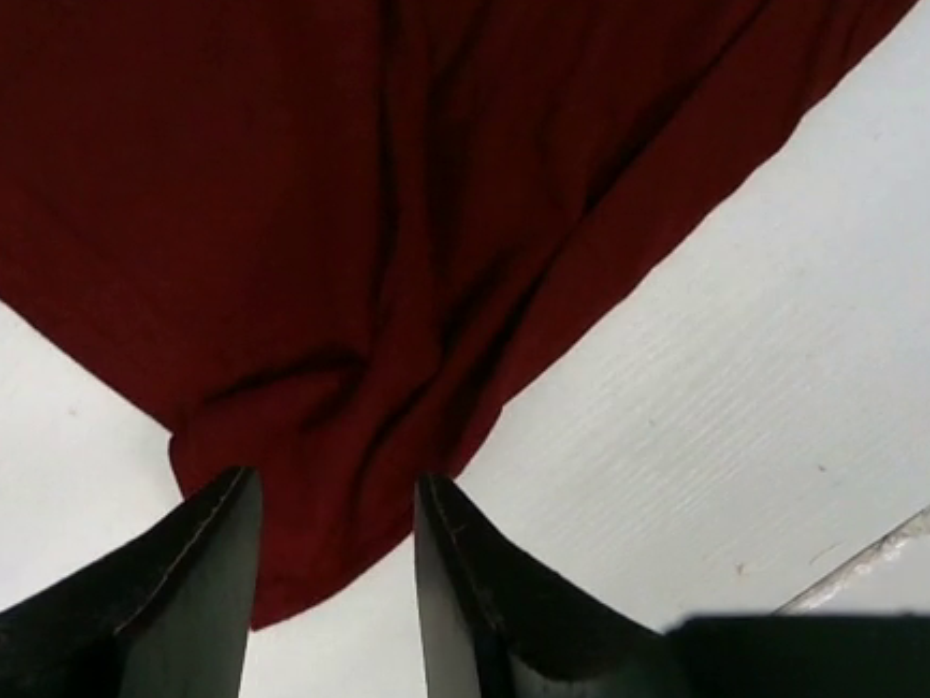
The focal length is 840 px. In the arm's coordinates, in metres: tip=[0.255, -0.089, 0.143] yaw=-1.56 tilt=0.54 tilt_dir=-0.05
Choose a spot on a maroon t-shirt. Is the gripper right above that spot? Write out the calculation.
Maroon t-shirt: pixel (312, 144)
Going straight down, the gripper lands at: (339, 319)
Error right in the picture ~ -0.007 m
Error up in the picture ~ 0.052 m
Picture right, in the arm's axes = (cos(yaw), sin(yaw)) = (cos(-1.56), sin(-1.56)) = (0.011, -1.000)
Picture up, in the arm's axes = (-sin(yaw), cos(yaw)) = (1.000, 0.011)
Move = error right * picture right + error up * picture up = -0.007 * (0.011, -1.000) + 0.052 * (1.000, 0.011) = (0.052, 0.008) m
New position = tip + move = (0.255, -0.089) + (0.052, 0.008) = (0.307, -0.081) m
Distance to move = sqrt(0.052**2 + 0.008**2) = 0.053 m
Lined up (within 0.02 m)? 0.053 >= 0.02, so no
